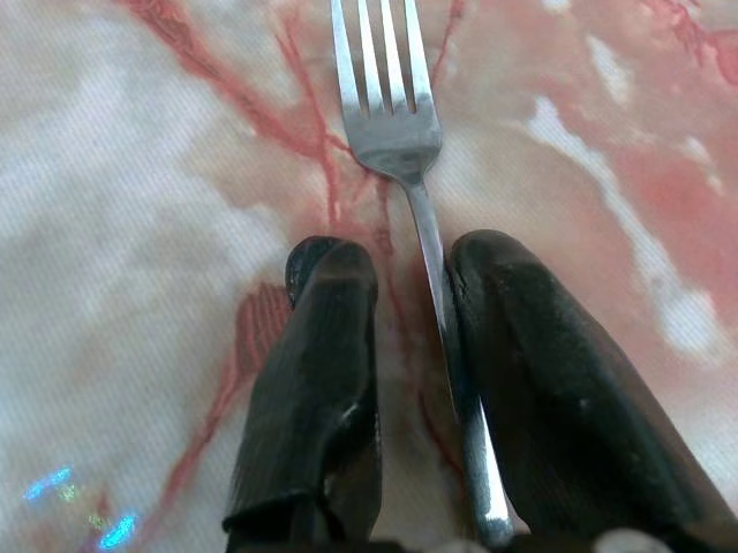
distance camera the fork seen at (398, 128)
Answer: Around 11.6 cm.
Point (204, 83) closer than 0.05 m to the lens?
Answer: no
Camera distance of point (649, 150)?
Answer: Its depth is about 12.6 cm.
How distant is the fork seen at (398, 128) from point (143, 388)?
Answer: 8.2 cm
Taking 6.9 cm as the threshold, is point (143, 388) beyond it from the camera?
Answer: yes
